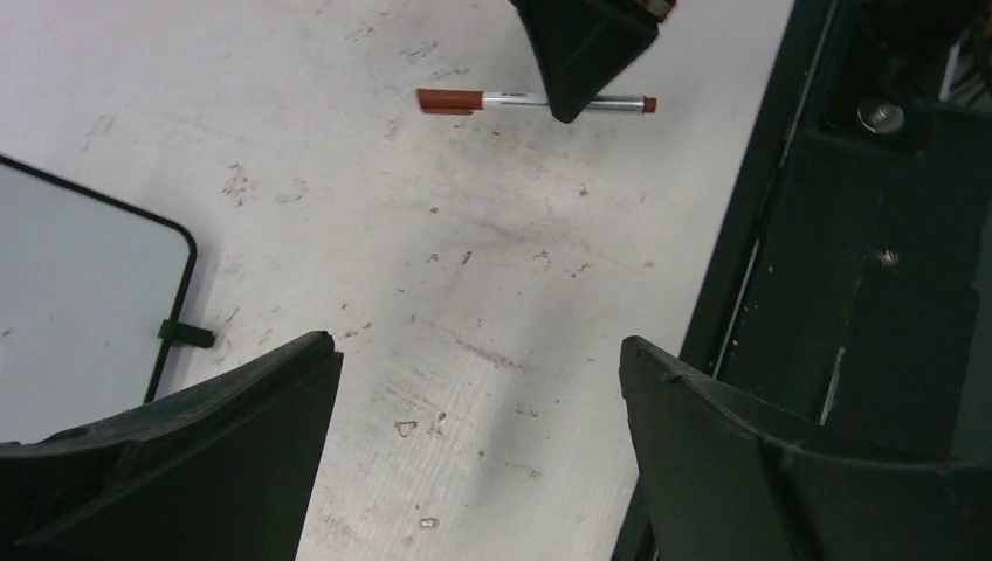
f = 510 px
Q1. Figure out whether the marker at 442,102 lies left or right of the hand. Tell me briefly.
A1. I'm going with left.

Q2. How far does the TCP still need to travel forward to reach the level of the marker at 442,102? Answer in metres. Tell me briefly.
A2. 0.202 meters forward.

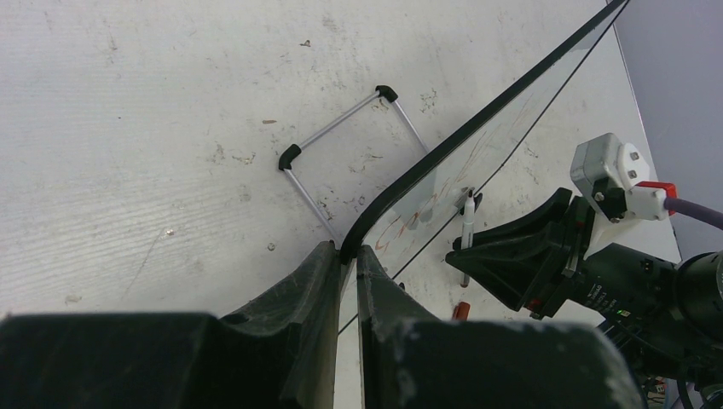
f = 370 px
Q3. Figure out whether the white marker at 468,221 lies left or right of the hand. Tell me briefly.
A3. I'm going with right.

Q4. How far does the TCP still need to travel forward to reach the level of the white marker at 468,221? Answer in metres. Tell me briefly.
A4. 0.135 meters forward.

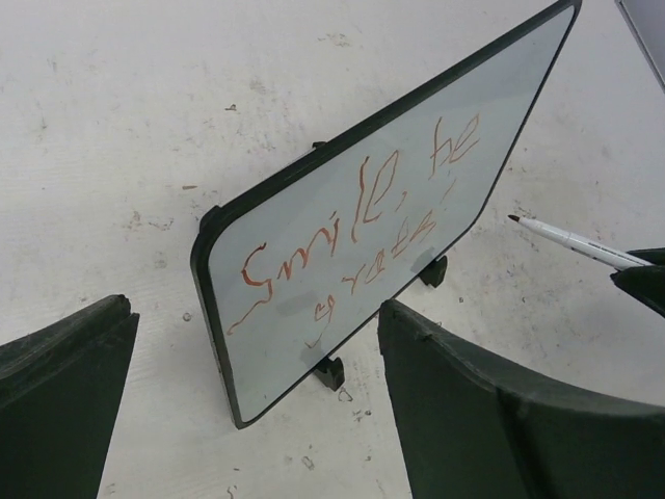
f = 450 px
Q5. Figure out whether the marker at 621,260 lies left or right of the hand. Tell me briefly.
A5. I'm going with right.

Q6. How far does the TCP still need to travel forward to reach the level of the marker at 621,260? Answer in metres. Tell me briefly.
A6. 0.085 meters forward.

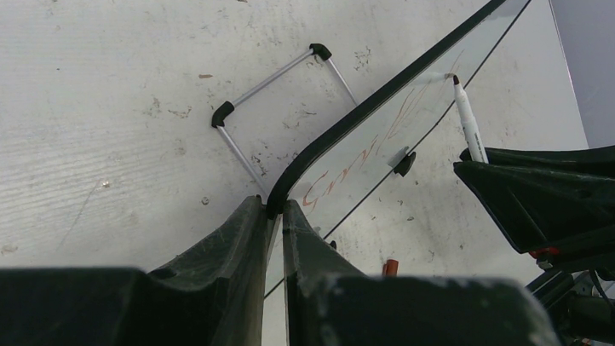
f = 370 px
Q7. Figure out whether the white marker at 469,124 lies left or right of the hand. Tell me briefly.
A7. I'm going with right.

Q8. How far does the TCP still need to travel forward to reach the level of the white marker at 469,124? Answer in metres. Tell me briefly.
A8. 0.113 meters forward.

